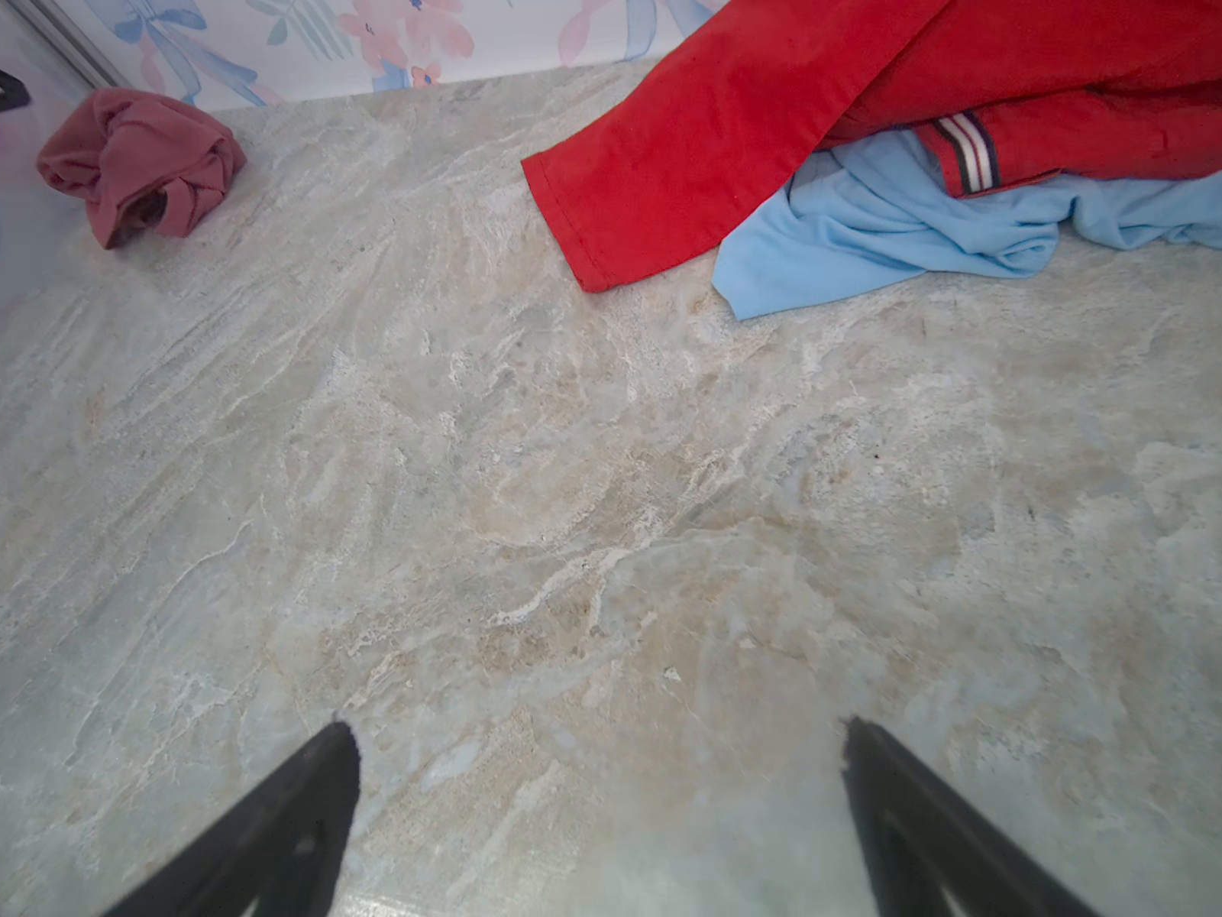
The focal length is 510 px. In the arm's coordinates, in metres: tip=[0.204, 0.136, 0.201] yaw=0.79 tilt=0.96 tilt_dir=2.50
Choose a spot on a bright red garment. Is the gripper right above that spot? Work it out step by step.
Bright red garment: at (861, 103)
Going straight down, the gripper lands at: (681, 743)
Error right in the image ≈ 0.148 m
Error up in the image ≈ 0.345 m
Image right, in the arm's axes = (cos(yaw), sin(yaw)) = (cos(0.79), sin(0.79)) = (0.704, 0.710)
Image up, in the arm's axes = (-sin(yaw), cos(yaw)) = (-0.710, 0.704)
Move = error right · image right + error up · image up = 0.148 · (0.704, 0.710) + 0.345 · (-0.710, 0.704) = (-0.141, 0.348) m
Target = tip + move = (0.204, 0.136) + (-0.141, 0.348) = (0.063, 0.484) m
Length of the move = √((-0.141)² + 0.348²) = 0.375 m
Lined up (within 0.02 m)? 0.375 ≥ 0.02, so no
